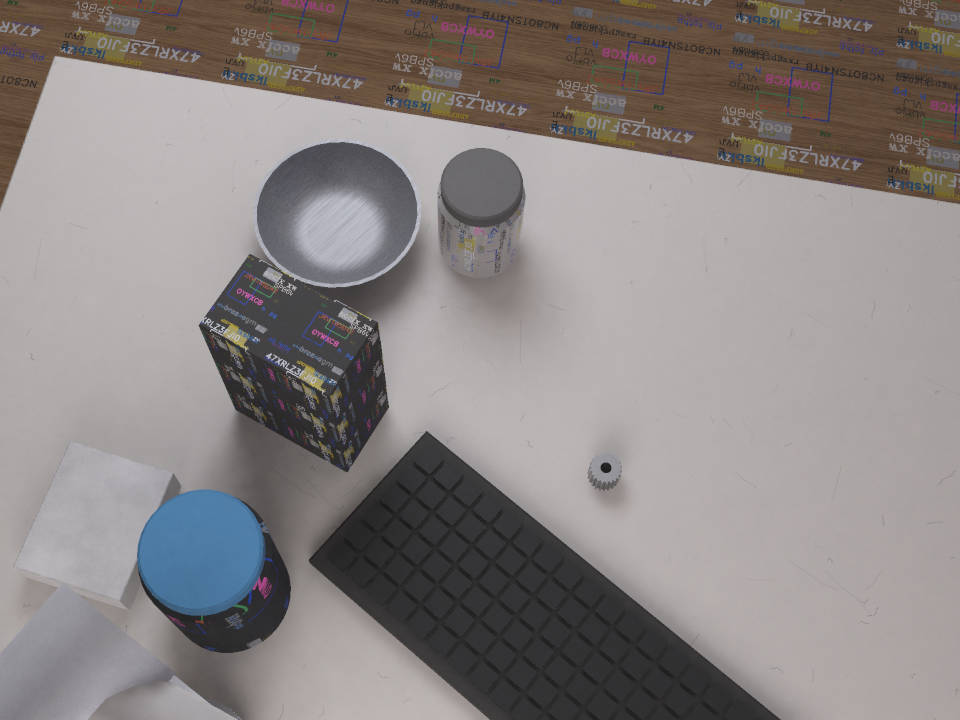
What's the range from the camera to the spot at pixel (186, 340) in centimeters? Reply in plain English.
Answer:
The spot at pixel (186, 340) sits 104.0 cm from the camera.
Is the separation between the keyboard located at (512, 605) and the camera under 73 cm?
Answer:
no
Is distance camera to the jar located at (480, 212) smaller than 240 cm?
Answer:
yes
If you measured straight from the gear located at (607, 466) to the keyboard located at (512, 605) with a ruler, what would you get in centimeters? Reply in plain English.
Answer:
The gear located at (607, 466) and the keyboard located at (512, 605) sit about 12.8 cm from each other.
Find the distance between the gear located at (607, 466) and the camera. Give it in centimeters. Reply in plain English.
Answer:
From the lens, the gear located at (607, 466) is about 99.6 cm away.
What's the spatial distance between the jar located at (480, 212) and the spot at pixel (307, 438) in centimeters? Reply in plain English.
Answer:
A straight line from the jar located at (480, 212) to the spot at pixel (307, 438) would be 20.8 cm long.
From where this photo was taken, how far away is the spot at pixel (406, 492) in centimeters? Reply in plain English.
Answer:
The spot at pixel (406, 492) lies at roughly 98.3 cm from the camera.
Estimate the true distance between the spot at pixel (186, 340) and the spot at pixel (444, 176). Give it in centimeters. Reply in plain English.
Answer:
The distance separating the spot at pixel (186, 340) and the spot at pixel (444, 176) is roughly 24.2 cm.
